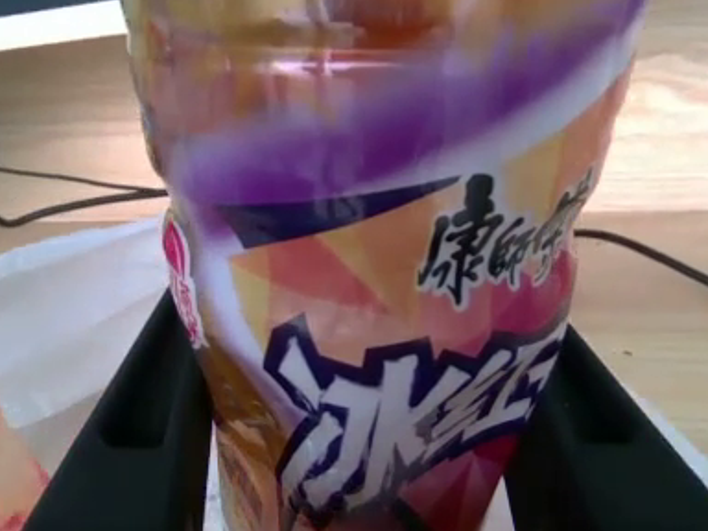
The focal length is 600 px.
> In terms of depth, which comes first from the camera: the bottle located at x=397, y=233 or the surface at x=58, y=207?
The bottle located at x=397, y=233.
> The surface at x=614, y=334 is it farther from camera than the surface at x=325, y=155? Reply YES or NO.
YES.
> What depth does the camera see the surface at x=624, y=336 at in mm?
307 mm.
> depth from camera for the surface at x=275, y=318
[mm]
69 mm.
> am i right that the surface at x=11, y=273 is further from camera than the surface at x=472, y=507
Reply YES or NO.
YES.
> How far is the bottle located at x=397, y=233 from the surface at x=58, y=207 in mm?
487 mm.
